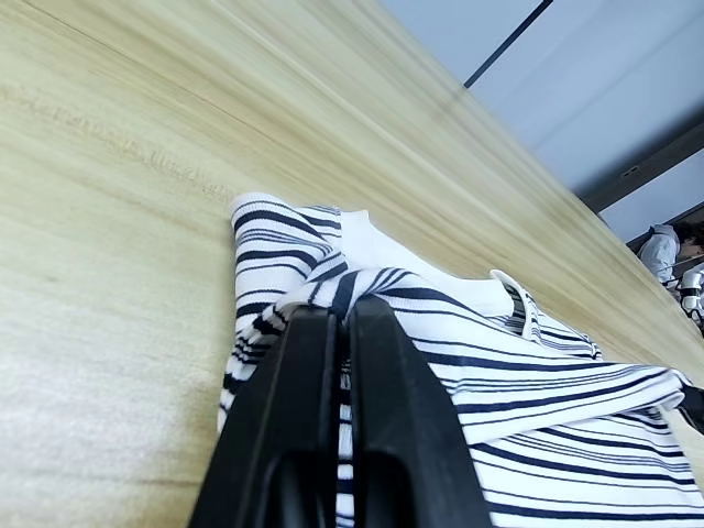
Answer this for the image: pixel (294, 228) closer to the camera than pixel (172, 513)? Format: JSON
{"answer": false}
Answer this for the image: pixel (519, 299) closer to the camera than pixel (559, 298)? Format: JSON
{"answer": true}
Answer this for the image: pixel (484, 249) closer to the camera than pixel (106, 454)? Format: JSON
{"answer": false}
